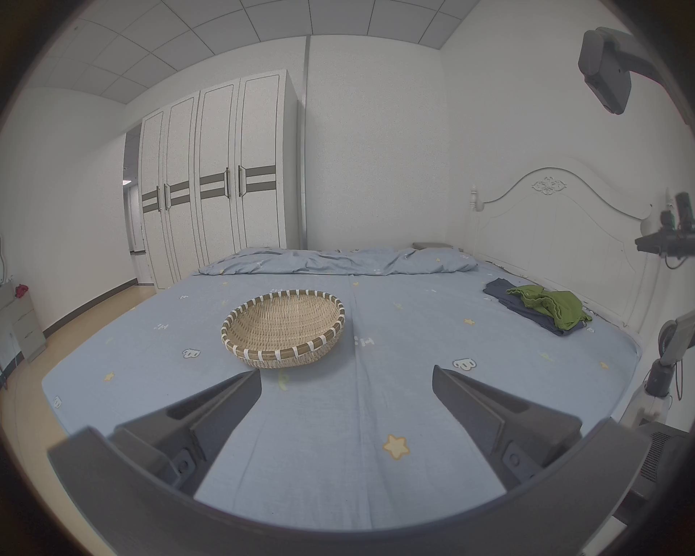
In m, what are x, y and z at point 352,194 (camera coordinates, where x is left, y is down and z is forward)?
(-0.041, -0.838, 1.788)

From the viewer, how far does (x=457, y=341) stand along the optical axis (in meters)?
0.412

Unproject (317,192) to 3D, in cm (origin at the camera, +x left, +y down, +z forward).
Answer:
(30.6, -85.9, 176.1)

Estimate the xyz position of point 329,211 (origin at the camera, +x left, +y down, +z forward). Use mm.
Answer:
(182, -676, 1831)

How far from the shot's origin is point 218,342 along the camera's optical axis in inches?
15.59

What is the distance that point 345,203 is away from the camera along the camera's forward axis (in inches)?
71.38

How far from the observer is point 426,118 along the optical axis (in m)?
1.532

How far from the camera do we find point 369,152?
165.9 centimetres

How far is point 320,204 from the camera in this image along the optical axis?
5.917ft

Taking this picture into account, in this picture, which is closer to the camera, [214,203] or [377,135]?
[214,203]

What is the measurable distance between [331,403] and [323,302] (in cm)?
27.1

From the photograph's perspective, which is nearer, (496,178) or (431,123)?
(496,178)

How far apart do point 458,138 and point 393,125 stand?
676mm

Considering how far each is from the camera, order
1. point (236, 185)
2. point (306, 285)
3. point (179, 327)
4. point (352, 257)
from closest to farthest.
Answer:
point (179, 327), point (306, 285), point (352, 257), point (236, 185)

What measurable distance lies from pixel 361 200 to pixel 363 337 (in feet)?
5.444

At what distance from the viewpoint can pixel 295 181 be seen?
5.370 feet

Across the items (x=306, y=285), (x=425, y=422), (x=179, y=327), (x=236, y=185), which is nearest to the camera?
(x=425, y=422)

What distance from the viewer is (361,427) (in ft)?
0.748

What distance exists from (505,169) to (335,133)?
5.026 feet

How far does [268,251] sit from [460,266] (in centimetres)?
116.2

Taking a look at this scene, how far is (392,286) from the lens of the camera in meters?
0.760

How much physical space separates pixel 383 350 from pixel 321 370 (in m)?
0.142

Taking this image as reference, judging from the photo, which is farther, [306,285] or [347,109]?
[347,109]
